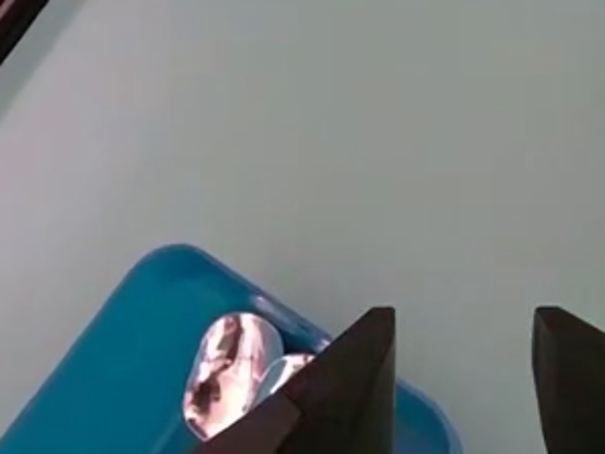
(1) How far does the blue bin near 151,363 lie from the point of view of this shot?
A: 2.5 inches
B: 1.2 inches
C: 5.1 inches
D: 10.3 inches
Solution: D: 10.3 inches
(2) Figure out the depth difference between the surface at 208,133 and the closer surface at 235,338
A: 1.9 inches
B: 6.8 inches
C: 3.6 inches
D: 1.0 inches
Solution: C: 3.6 inches
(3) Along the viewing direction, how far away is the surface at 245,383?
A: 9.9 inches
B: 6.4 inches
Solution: A: 9.9 inches
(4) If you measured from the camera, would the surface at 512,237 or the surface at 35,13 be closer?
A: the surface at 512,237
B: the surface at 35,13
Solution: A: the surface at 512,237
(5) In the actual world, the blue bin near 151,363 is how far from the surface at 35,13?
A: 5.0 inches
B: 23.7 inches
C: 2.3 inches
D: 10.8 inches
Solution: D: 10.8 inches
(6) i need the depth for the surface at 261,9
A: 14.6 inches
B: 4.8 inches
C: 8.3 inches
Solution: A: 14.6 inches
